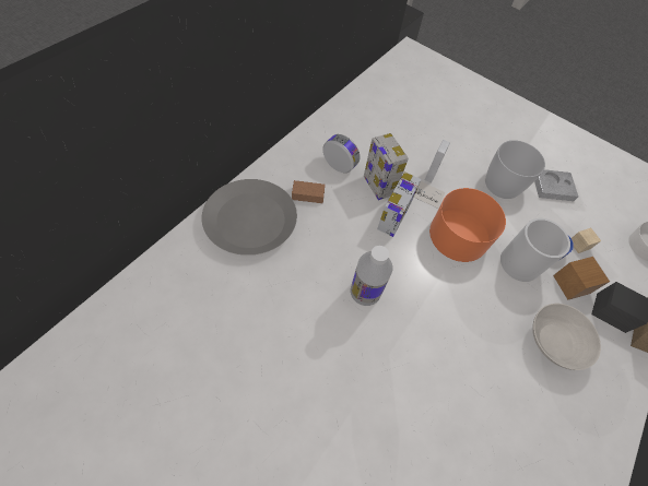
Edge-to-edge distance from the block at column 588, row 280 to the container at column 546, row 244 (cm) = 2.9
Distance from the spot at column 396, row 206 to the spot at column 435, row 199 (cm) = 17.4
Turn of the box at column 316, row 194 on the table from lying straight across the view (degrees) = 5
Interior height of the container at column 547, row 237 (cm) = 10.3
